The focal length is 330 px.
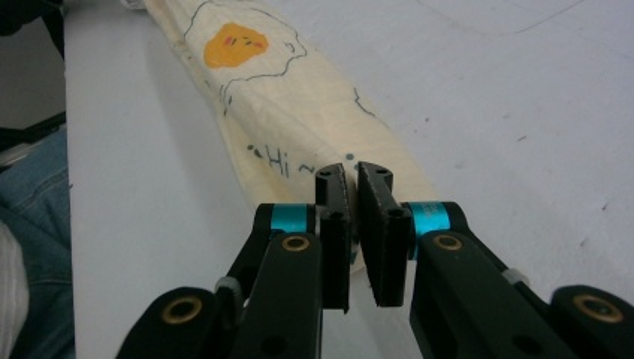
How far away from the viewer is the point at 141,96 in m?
0.235

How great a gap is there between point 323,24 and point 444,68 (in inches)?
3.82

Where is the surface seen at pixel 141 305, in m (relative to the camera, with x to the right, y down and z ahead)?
(-0.080, 0.058, 0.147)

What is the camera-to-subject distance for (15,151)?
1.266 m

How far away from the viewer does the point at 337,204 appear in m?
0.082

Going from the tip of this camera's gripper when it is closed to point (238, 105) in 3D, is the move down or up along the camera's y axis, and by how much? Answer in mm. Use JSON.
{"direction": "up", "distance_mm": 45}

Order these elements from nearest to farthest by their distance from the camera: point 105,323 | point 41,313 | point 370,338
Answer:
1. point 370,338
2. point 105,323
3. point 41,313

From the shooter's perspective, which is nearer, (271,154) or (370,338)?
(370,338)

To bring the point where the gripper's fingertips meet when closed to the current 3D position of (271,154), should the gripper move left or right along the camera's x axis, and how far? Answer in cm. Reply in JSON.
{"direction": "left", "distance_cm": 3.0}

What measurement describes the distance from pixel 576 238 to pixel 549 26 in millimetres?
133

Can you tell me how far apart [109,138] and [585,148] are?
269 millimetres

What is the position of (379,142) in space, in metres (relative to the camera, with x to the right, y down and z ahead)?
(0.029, -0.017, 0.150)

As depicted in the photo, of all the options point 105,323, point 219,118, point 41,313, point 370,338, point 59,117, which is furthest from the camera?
point 59,117

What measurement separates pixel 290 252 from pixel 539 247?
10.8cm

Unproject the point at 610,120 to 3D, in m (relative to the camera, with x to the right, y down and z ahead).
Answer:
(0.133, -0.027, 0.146)

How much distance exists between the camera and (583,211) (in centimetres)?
12.8

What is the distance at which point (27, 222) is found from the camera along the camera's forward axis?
0.301 m

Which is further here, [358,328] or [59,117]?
[59,117]

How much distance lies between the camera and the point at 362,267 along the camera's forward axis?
0.124m

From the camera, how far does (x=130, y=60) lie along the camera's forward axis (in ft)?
0.875

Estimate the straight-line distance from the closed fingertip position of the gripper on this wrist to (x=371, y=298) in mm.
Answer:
44

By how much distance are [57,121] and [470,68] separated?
5.053 feet

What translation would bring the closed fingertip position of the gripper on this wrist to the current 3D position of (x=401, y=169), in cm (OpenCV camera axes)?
(2.8, -1.1, 2.8)

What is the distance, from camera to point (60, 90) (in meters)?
1.357

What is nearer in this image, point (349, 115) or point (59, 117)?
point (349, 115)

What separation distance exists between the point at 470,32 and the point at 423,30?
2.8cm

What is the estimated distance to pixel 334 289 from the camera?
7.8 cm
